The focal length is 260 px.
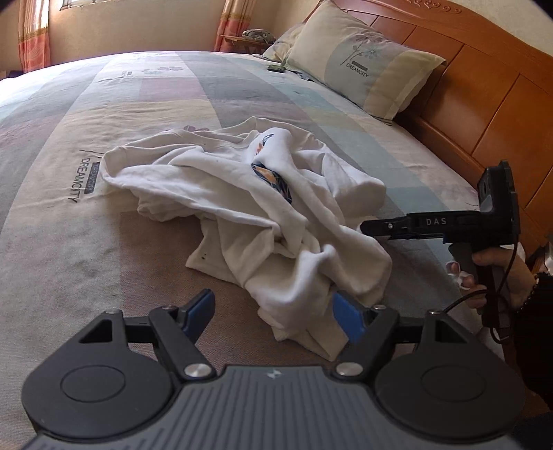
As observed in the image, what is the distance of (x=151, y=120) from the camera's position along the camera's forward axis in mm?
420

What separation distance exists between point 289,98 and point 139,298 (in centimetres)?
67.5

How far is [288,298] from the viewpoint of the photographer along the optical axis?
17.3 centimetres

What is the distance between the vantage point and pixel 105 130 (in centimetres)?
36.5

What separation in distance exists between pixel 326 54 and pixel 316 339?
1.042m

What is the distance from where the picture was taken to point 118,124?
0.388 metres

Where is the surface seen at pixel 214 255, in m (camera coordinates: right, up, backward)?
(-0.055, -0.020, -0.236)

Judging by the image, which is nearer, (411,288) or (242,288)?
(242,288)

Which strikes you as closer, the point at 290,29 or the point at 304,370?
the point at 304,370

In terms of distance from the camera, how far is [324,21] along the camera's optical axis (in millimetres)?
812

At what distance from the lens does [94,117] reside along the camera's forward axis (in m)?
0.389

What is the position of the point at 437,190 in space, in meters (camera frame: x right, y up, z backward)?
(0.382, 0.100, -0.509)

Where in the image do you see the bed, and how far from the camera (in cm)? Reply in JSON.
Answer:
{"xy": [103, 249], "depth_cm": 21.8}

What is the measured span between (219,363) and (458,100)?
1.000 metres

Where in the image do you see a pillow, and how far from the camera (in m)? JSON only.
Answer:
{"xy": [362, 65], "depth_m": 0.740}

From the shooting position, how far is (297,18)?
1582mm

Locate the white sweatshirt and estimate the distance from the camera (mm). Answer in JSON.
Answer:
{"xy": [241, 194], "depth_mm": 231}

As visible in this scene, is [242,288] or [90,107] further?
[90,107]

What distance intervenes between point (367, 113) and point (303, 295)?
842mm

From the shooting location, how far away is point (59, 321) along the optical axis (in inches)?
6.14

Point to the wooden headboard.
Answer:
(484, 114)
